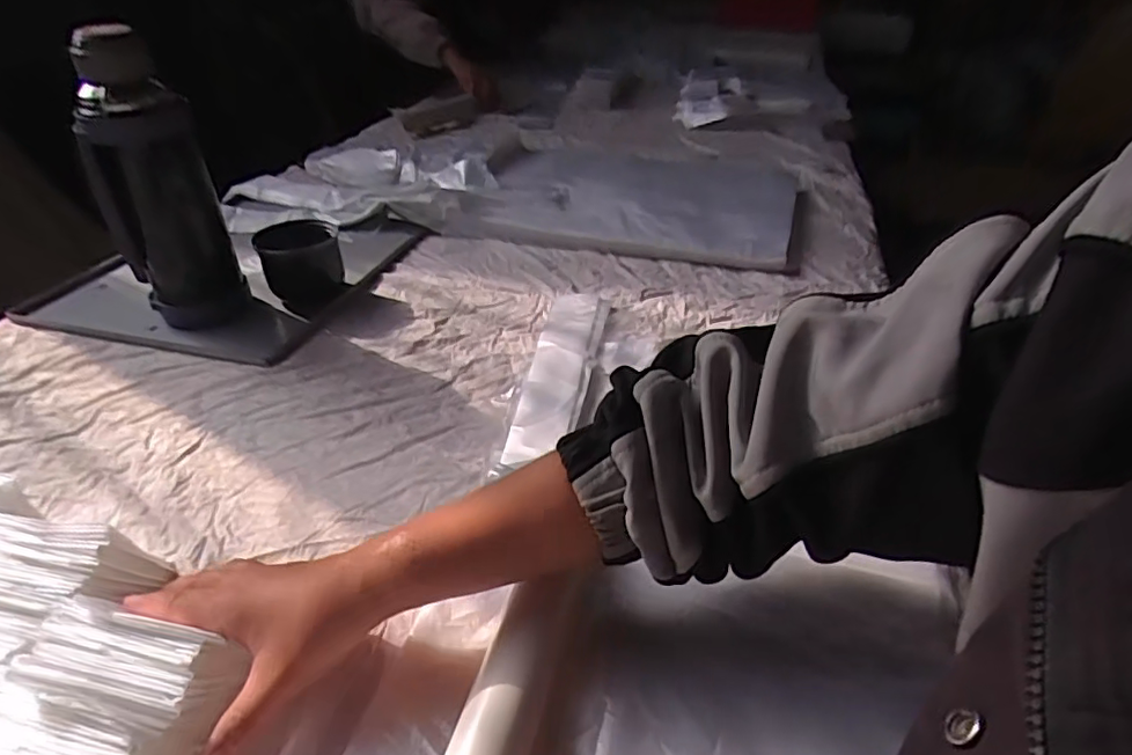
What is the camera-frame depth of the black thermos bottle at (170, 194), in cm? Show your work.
Edges: (99, 23), (197, 329)
Physical size across the view ≈ 32.2 cm
Size in the image = √((197 − 99)² + (329 − 23)²) = 321 px
Focal length ≈ 650 px
Distance from the camera = focal length × physical size / size in the image = 650 × 32.2 / 321 = 65.2 cm
